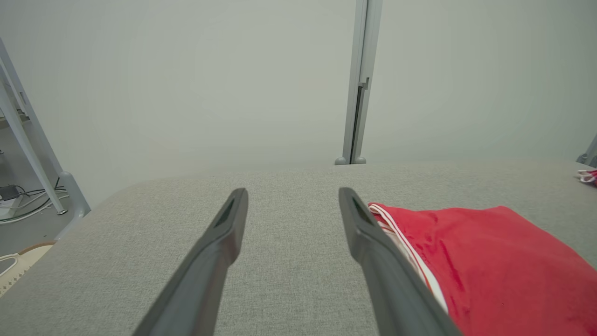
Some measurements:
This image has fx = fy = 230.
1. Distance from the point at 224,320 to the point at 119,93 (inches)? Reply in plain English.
Between the point at 119,93 and the point at 224,320, the distance is 29.8 in.
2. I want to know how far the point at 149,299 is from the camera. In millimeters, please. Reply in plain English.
The distance from the camera to the point at 149,299 is 217 mm.
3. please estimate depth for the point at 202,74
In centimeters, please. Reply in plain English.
The point at 202,74 has a depth from the camera of 65.8 cm.
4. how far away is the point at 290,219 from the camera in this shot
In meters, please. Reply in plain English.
The estimated depth of the point at 290,219 from the camera is 0.312 m.
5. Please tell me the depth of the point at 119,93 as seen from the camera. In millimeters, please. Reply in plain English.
From the viewpoint of this photo, the point at 119,93 is 656 mm away.
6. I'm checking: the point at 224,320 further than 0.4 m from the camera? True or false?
false
